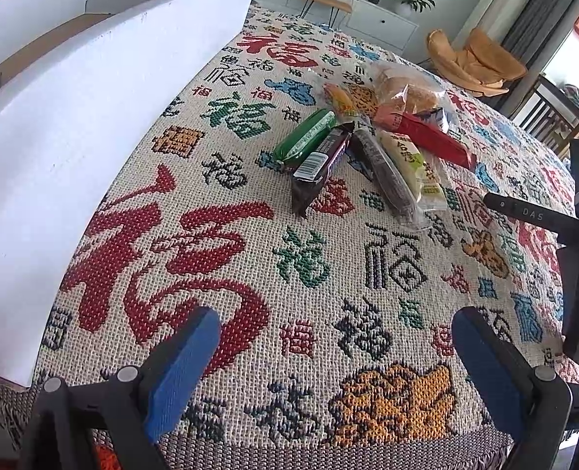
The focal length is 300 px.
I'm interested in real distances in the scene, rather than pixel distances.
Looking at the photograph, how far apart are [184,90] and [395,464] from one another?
33.0 cm

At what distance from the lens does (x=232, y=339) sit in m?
0.144

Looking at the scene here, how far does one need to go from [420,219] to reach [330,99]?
16.0 cm

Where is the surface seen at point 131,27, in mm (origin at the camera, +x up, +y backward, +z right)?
(105, -116, -88)

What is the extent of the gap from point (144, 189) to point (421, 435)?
222 millimetres

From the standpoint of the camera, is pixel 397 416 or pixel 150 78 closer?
pixel 397 416

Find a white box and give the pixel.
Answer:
(59, 143)

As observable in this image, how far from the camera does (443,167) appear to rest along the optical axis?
306 millimetres

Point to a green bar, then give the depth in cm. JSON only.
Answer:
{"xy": [306, 138], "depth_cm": 22.2}

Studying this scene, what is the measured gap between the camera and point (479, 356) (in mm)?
79

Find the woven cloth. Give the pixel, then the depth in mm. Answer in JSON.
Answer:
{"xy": [241, 232], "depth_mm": 183}

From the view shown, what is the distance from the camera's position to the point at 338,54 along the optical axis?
0.436m

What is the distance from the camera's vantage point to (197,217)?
0.180m

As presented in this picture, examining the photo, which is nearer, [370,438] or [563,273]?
[370,438]

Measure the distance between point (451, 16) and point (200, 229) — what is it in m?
3.175

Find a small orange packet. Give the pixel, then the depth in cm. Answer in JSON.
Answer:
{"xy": [343, 99], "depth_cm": 29.2}

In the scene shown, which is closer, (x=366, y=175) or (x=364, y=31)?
(x=366, y=175)

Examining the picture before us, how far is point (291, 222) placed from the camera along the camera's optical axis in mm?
199

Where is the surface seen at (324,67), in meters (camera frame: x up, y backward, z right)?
(0.236, -0.380, 0.043)

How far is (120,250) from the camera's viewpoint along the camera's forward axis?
0.152 metres

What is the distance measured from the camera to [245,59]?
12.75 inches

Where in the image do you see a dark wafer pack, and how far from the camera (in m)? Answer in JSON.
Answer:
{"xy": [387, 175], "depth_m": 0.237}
